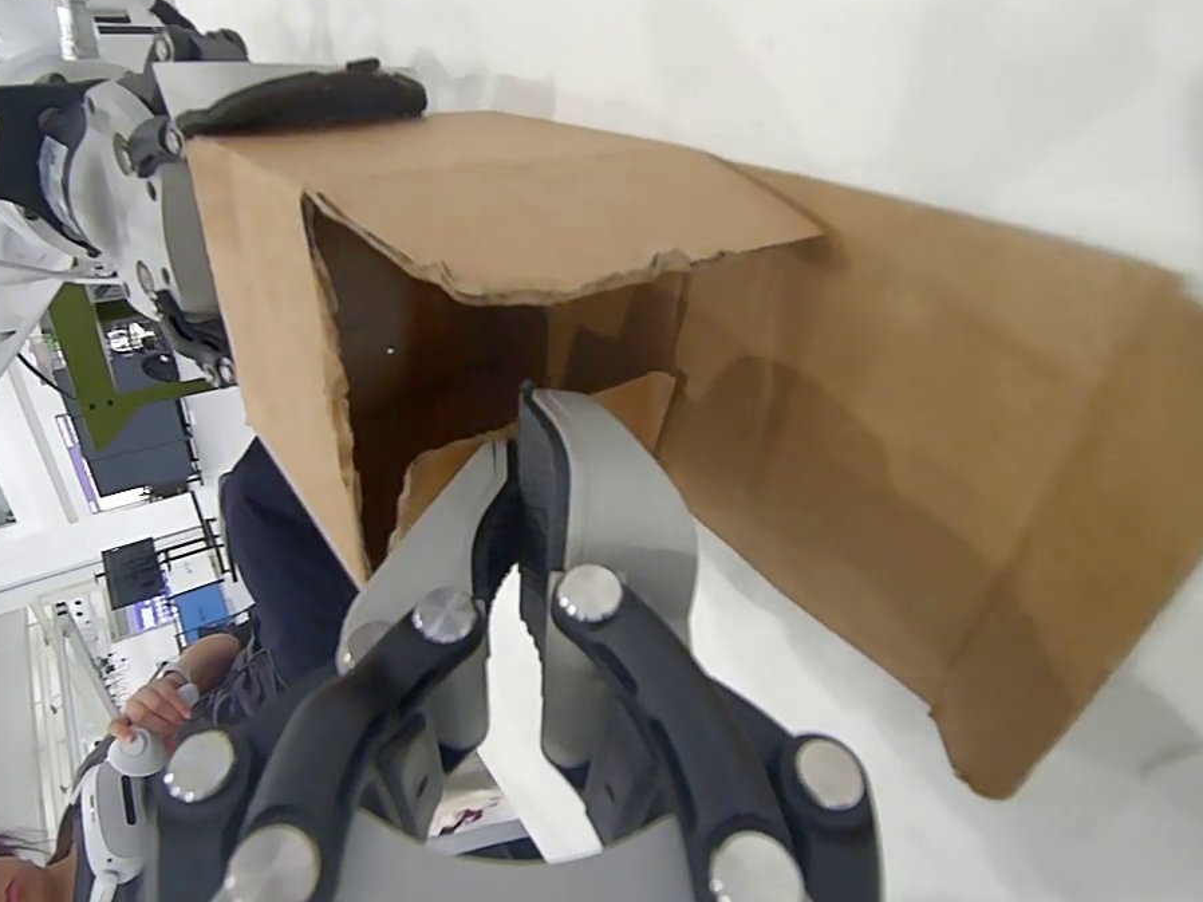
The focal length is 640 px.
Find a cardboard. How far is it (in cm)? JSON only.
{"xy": [981, 445], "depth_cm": 9.7}
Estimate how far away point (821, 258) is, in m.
0.11
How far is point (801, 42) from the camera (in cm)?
10.5
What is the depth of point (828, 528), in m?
0.13
